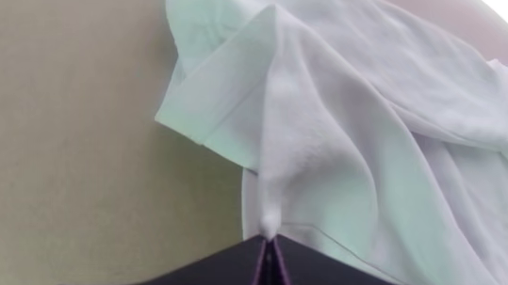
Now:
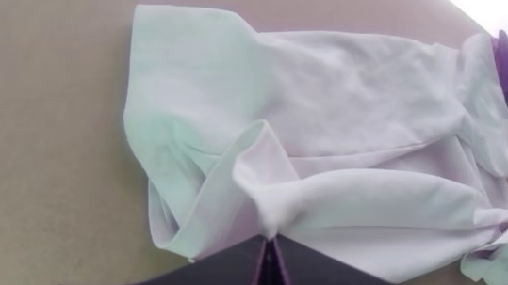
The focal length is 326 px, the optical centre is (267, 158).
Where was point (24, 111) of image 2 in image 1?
[65, 148]
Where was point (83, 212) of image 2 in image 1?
[147, 272]
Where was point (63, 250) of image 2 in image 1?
out of view
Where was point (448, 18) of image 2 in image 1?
[500, 34]
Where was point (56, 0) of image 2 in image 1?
[99, 7]
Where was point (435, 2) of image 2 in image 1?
[489, 17]
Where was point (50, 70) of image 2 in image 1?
[96, 95]
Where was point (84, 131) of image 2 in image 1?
[144, 174]
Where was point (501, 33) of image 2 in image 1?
out of view
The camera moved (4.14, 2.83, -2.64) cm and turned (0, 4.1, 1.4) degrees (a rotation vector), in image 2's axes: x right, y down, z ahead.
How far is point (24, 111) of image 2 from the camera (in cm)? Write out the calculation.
Match in image 1: (65, 148)
Lens distortion: too large to triangulate
Estimated depth ≈ 16.8 cm
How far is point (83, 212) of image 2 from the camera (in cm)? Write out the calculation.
Match in image 1: (147, 272)
Lens distortion: too large to triangulate
Estimated depth ≈ 17.6 cm
